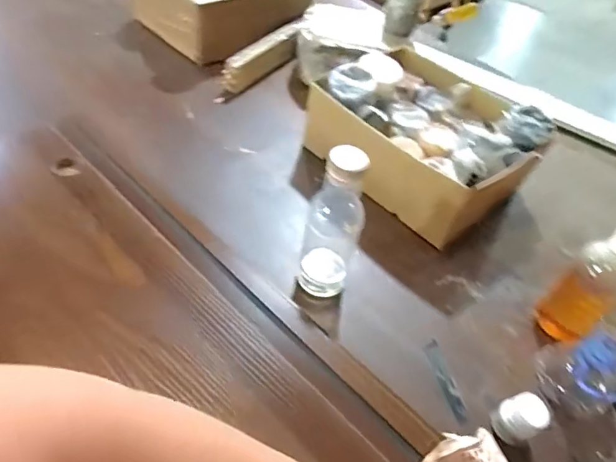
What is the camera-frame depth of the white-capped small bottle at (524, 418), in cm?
50.1
